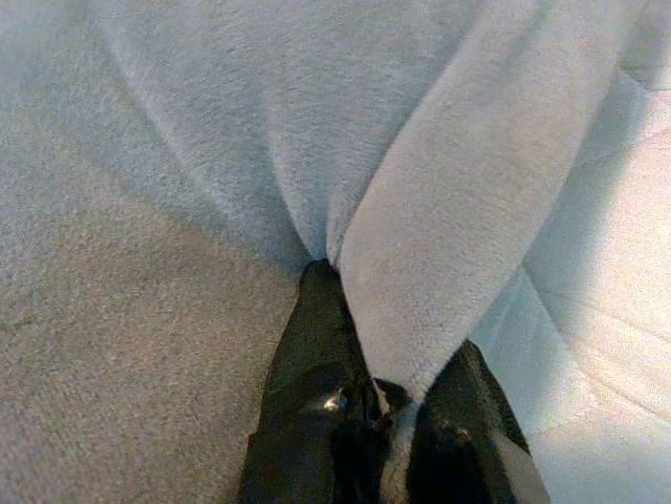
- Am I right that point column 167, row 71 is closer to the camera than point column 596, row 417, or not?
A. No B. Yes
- B. Yes
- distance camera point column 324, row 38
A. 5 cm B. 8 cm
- B. 8 cm
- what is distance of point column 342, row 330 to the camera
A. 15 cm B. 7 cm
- B. 7 cm
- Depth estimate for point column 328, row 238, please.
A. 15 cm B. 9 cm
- B. 9 cm
